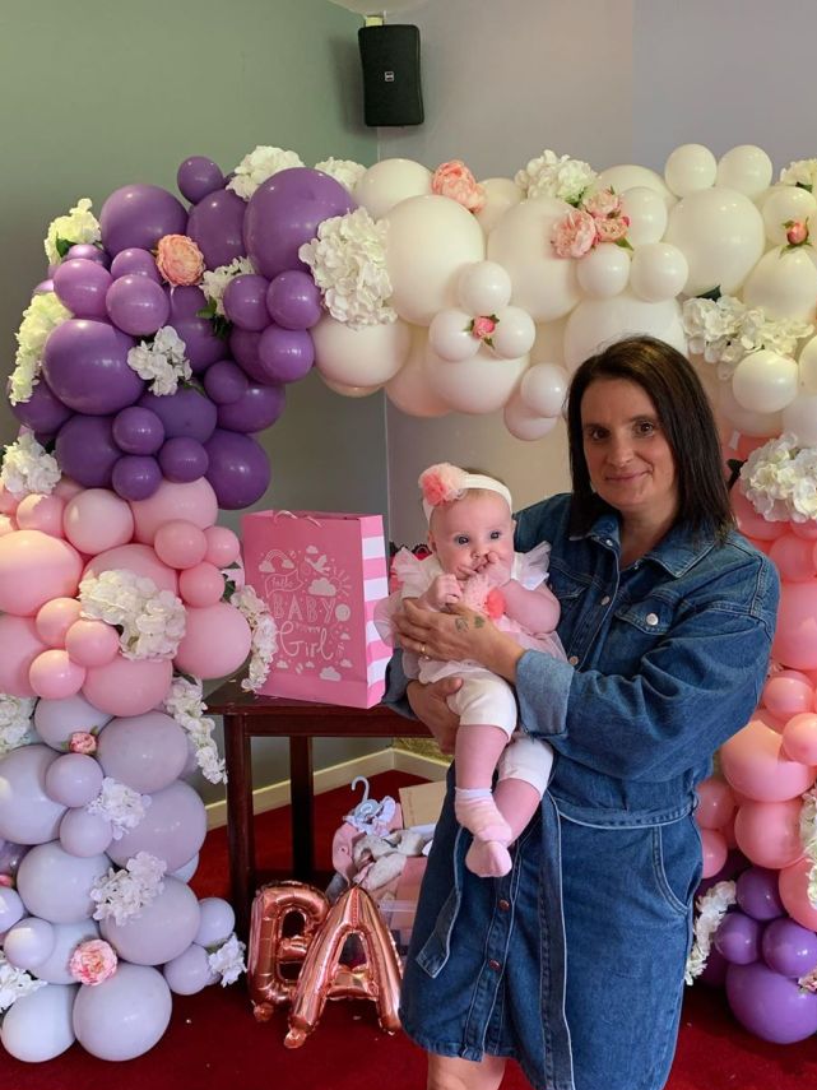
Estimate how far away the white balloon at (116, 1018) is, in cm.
216.4
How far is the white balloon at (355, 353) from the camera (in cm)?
199.8
